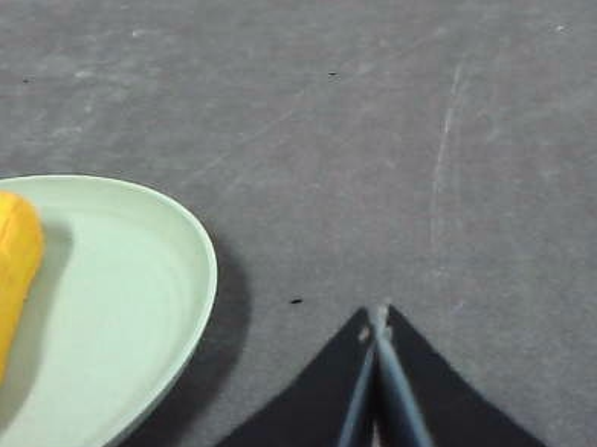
Seen from the camera, the spot at <220, 250> lies at a depth of 35.0 centimetres.
The actual distance between the spot at <376, 138> and the spot at <333, 35> is close to 17.6 centimetres.
Looking at the spot at <212, 156> and the spot at <463, 427>, the one further back is the spot at <212, 156>.
Between the spot at <333, 35> and the spot at <376, 138>, the nearer to the camera turns out to be the spot at <376, 138>.
The spot at <393, 176> is at a depth of 38.9 centimetres.
The estimated depth of the spot at <90, 19> from the camera is 63.3 centimetres.
